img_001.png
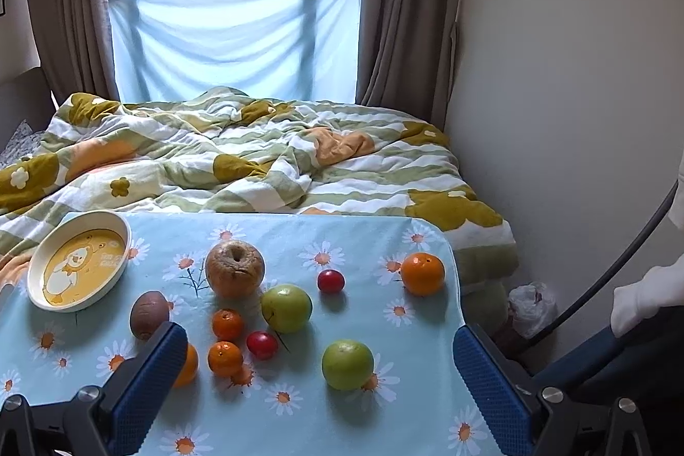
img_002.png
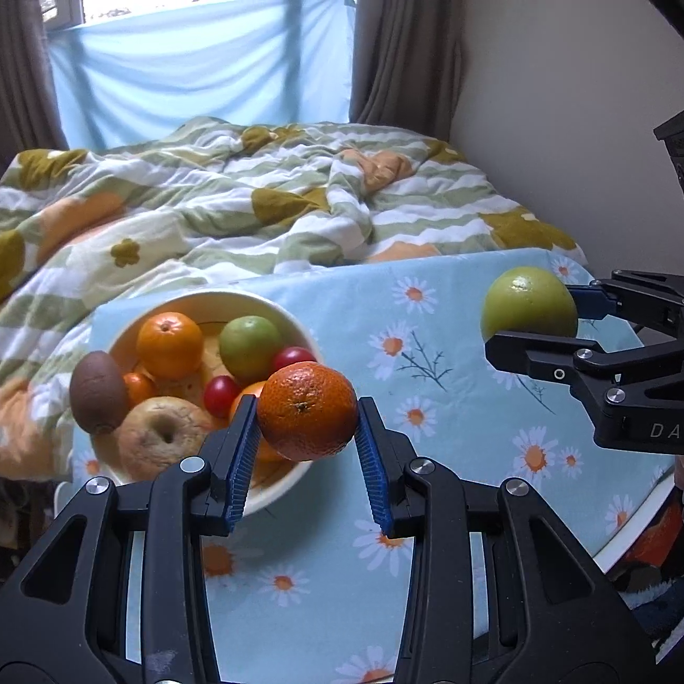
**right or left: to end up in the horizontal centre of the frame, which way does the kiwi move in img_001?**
Right

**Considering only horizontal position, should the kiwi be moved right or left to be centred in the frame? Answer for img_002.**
Right

